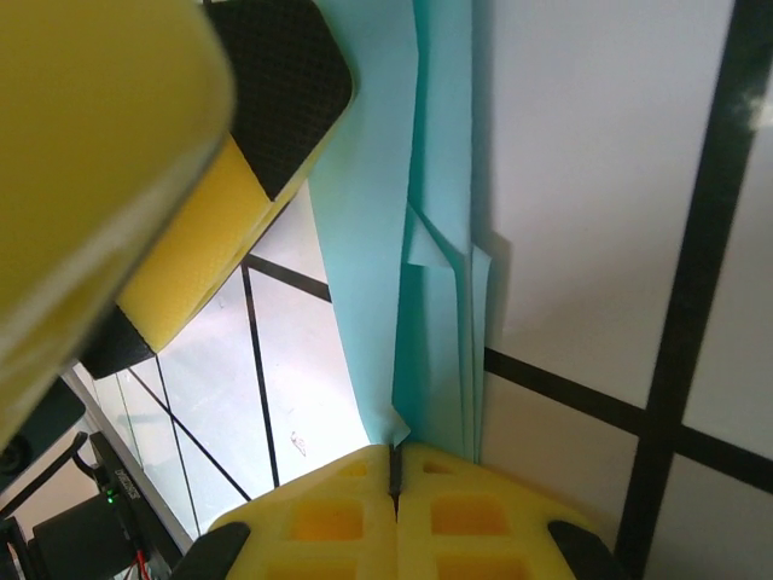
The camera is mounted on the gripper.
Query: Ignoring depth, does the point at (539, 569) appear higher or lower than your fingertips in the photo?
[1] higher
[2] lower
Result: [2]
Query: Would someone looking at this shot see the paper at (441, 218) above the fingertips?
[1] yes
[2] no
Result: [1]
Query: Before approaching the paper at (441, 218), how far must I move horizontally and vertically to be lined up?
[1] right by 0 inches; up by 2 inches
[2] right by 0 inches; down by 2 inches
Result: [1]
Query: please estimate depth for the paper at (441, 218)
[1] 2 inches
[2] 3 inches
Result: [2]
